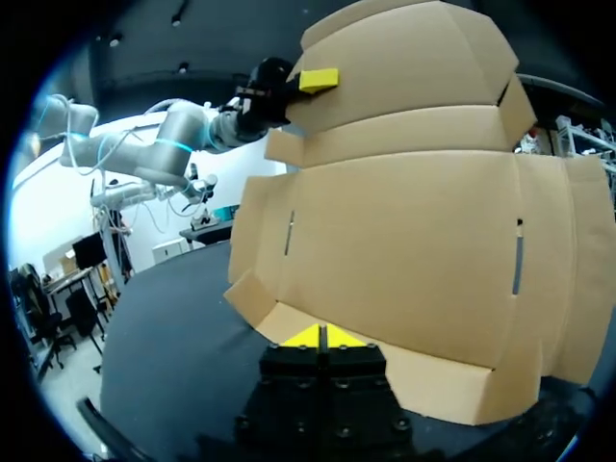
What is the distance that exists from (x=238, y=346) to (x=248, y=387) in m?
0.051

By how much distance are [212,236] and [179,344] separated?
1.126 metres

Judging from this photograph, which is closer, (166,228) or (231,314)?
(231,314)

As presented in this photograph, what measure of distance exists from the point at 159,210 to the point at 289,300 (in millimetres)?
2911

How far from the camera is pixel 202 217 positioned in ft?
4.905

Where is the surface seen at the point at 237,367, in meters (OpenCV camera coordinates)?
(-0.065, 0.091, 0.124)

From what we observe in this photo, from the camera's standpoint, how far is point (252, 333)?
0.167 meters

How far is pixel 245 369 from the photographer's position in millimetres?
123

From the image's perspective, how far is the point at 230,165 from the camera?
9.331 ft

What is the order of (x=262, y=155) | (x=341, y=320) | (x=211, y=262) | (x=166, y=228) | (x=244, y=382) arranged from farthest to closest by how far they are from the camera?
(x=262, y=155), (x=166, y=228), (x=211, y=262), (x=341, y=320), (x=244, y=382)

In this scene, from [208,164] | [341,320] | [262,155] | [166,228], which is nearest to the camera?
[341,320]

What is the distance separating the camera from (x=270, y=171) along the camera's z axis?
11.102 ft

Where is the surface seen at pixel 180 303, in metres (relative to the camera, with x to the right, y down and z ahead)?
(-0.203, 0.081, 0.229)

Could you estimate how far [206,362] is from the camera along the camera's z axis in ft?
0.412

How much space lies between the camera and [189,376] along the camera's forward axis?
10.7 centimetres

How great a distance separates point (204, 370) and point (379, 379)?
0.134 m

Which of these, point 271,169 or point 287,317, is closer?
point 287,317

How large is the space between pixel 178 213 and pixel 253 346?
2.926 meters

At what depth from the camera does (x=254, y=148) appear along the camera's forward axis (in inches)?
122.27

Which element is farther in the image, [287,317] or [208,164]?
[208,164]

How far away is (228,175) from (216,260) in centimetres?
296.1

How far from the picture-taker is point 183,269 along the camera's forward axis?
392mm

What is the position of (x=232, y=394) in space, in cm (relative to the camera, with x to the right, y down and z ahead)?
(-6.0, 9.7, 9.8)
